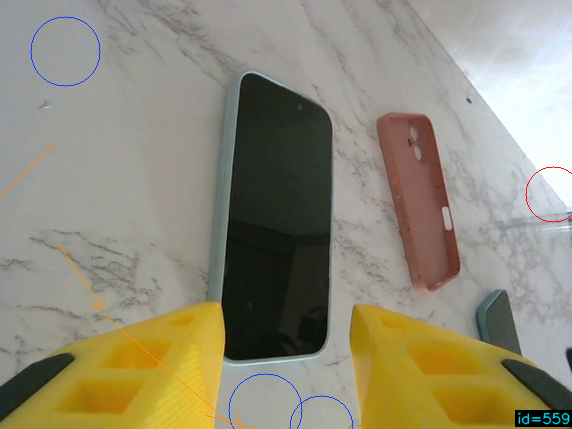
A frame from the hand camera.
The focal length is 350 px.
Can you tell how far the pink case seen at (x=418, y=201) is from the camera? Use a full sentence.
The pink case seen at (x=418, y=201) is at a depth of 11.9 inches.
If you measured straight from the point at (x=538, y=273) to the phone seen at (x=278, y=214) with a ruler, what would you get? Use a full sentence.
Going straight from the point at (x=538, y=273) to the phone seen at (x=278, y=214) covers 19.8 inches.
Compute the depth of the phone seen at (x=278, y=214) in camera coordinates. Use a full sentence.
Seen from the camera, the phone seen at (x=278, y=214) lies at a depth of 7.3 inches.
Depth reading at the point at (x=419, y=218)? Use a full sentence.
The camera sees the point at (x=419, y=218) at a depth of 11.8 inches.
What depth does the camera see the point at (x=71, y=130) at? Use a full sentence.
The point at (x=71, y=130) sits 5.4 inches from the camera.
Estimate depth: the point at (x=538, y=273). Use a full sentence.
The distance from the camera to the point at (x=538, y=273) comes out to 20.0 inches.
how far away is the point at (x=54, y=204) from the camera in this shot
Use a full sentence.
The camera sees the point at (x=54, y=204) at a depth of 5.1 inches.
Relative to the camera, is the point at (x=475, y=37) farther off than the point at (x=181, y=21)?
Yes.
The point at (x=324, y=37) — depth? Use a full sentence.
From where the picture was taken, the point at (x=324, y=37) is about 10.1 inches away.
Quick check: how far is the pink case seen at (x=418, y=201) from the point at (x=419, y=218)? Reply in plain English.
Straight-line distance, the pink case seen at (x=418, y=201) to the point at (x=419, y=218): 0.6 inches.
